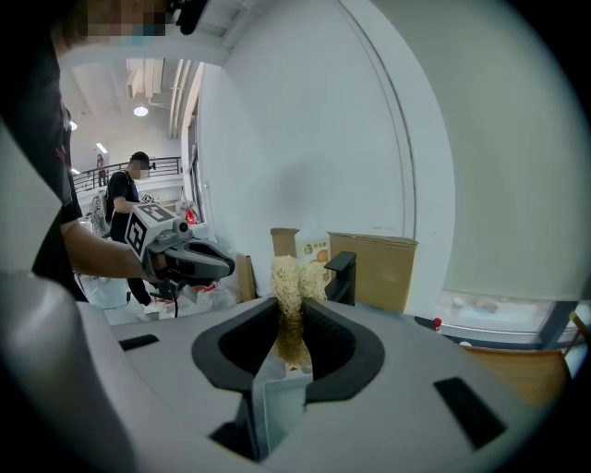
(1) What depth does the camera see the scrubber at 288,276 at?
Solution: 0.110 metres
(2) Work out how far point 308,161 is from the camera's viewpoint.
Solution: 0.492 metres
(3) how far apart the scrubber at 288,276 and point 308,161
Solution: 0.495 metres
